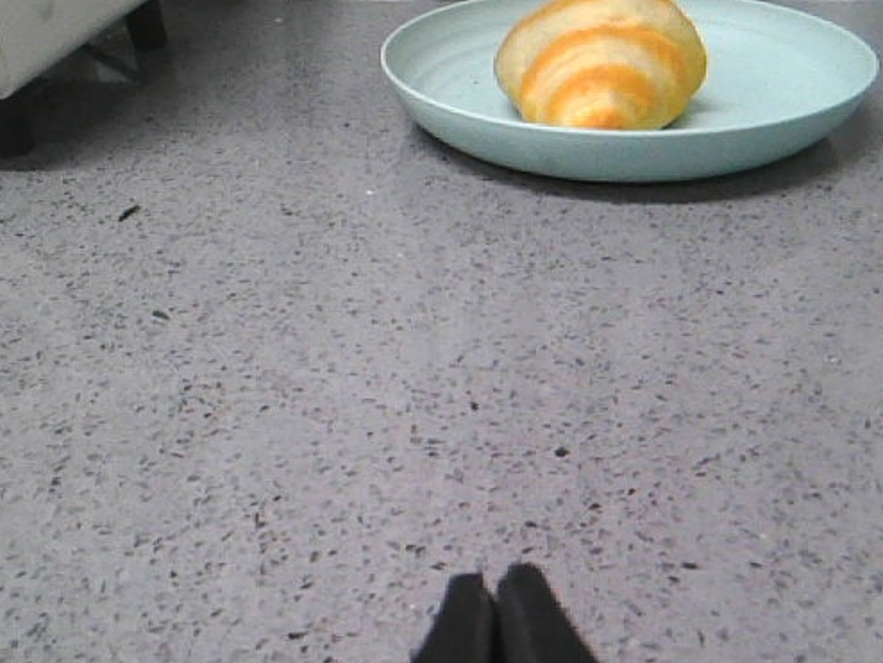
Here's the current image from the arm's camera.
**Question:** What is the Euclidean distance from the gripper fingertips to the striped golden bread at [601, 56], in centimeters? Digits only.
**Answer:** 26.2

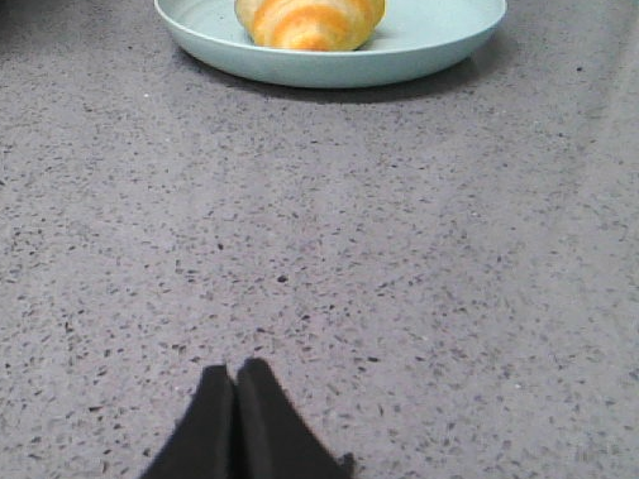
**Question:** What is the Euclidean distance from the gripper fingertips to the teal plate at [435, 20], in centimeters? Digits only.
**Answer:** 34.1

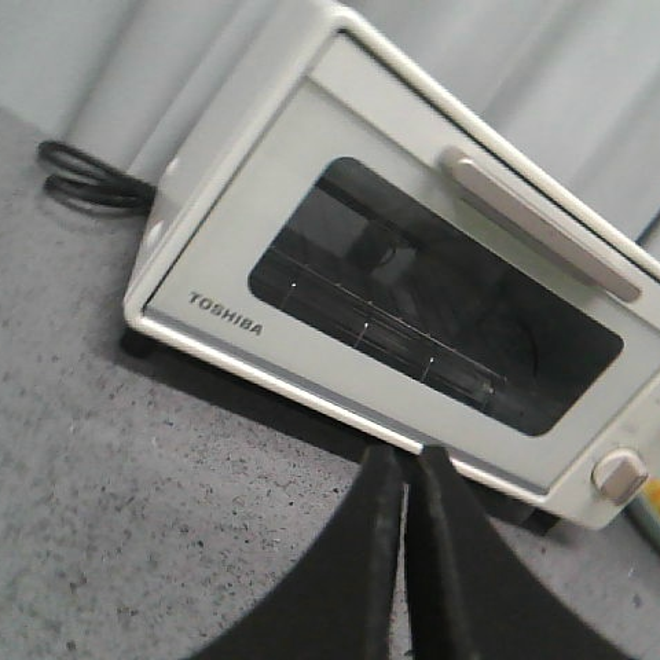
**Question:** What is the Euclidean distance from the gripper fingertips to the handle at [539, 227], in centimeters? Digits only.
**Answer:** 24.3

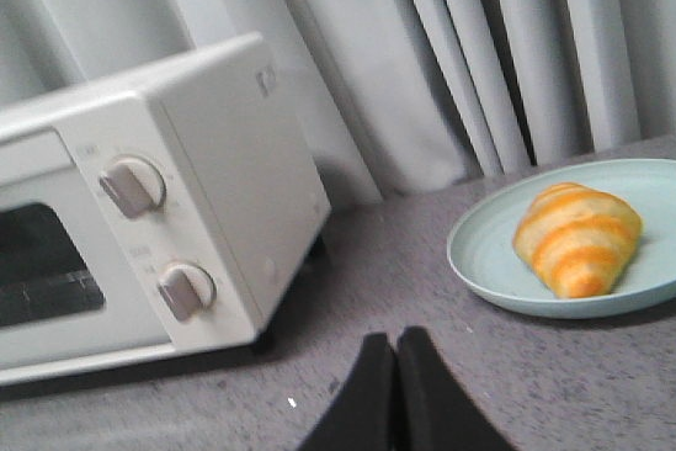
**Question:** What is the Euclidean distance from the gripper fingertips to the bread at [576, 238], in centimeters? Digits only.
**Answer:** 28.4

